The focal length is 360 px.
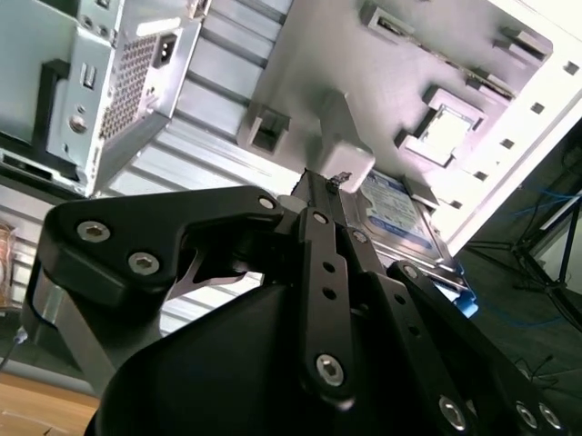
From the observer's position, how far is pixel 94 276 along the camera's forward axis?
68mm

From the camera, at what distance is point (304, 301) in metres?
0.08

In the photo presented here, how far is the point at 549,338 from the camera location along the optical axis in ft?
5.43

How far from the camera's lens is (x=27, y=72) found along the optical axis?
181mm

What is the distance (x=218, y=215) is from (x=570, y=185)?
154.3cm

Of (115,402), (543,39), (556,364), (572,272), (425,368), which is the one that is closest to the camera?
(115,402)

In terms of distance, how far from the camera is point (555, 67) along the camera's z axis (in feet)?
1.04

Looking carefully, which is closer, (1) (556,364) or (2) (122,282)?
(2) (122,282)

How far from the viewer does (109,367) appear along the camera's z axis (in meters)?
0.07

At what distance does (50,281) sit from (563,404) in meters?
2.60

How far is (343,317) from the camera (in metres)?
0.08

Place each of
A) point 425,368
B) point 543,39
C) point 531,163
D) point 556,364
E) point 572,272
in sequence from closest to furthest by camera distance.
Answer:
point 425,368, point 543,39, point 531,163, point 572,272, point 556,364

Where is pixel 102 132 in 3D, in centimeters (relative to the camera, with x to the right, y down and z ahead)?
(-10.1, -4.5, 19.2)

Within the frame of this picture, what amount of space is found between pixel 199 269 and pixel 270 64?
263mm

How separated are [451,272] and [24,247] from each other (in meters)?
0.49

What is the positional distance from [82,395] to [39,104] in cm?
92.5

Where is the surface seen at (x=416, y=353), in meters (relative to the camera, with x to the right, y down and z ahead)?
(0.027, 0.029, 0.076)

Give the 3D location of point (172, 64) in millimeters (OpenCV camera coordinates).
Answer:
(-102, -133, 312)

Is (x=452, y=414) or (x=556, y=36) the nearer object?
(x=452, y=414)

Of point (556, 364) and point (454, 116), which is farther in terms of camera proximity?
point (556, 364)

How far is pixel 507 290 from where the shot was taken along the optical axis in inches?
59.38

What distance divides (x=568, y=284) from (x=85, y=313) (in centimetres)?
169.1

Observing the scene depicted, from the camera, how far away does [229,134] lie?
0.36 meters
